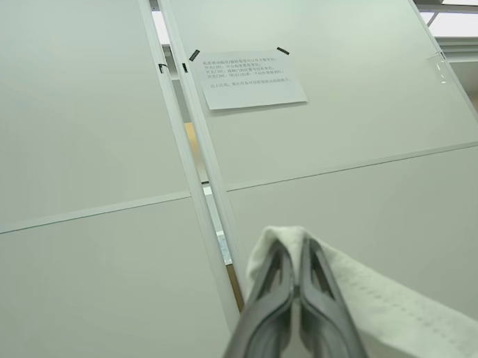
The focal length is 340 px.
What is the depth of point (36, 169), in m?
0.76
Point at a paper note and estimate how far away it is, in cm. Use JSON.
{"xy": [252, 79], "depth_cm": 105.1}
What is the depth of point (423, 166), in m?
1.13
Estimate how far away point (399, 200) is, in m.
1.04
